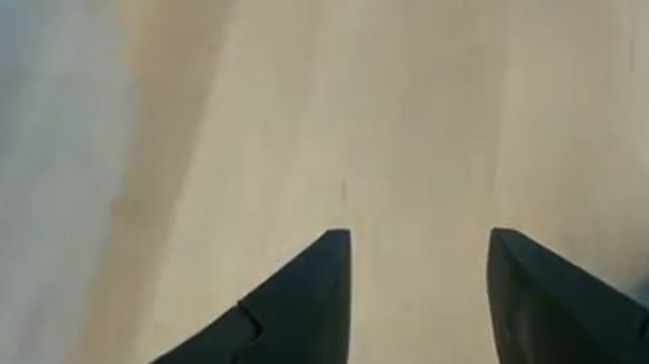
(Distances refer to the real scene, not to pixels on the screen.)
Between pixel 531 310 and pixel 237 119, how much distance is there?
0.239 m

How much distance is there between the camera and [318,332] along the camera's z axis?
79 mm

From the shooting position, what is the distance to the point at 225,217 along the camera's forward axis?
290 millimetres

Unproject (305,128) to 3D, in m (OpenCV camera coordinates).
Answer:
(-0.009, -0.026, 0.303)

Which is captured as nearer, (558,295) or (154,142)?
(558,295)

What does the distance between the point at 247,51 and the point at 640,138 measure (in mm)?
196

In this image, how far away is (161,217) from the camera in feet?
0.959

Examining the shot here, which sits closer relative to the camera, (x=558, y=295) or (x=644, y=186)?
(x=558, y=295)

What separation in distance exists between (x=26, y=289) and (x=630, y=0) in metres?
0.324

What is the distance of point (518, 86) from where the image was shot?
0.302 metres

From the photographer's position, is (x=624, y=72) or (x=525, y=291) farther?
(x=624, y=72)

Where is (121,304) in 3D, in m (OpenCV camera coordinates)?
(-0.089, 0.054, 0.280)

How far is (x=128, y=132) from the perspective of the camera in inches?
12.16

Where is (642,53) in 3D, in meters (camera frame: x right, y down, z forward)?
(0.158, -0.064, 0.303)

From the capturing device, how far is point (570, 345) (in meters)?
0.073

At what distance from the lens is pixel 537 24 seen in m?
0.312

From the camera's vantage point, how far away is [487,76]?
30.5cm

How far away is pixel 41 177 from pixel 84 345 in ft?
0.277

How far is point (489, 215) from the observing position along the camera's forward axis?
0.281 metres

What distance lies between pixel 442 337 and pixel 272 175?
10.6 centimetres

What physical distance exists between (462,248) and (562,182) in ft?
0.187
